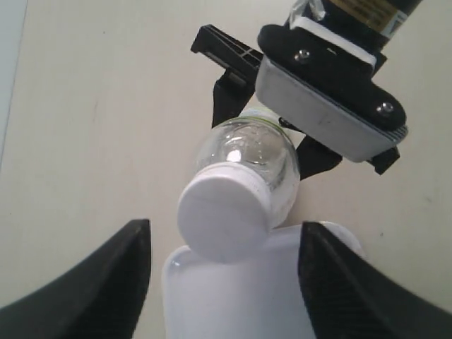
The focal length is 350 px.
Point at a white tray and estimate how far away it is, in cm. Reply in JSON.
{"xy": [250, 299], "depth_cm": 32.9}
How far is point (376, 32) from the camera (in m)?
0.20
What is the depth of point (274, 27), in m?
0.17
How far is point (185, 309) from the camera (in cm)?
34.1
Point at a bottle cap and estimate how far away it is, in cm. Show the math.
Position in the image: (224, 204)
Opposite edges: (224, 162), (224, 263)
Size in the image = 263 − 162 = 101 px
Real size ≈ 4.3 cm
Depth = focal length × real size ÷ size in the image = 350 × 4.3 ÷ 101 = 14.9 cm
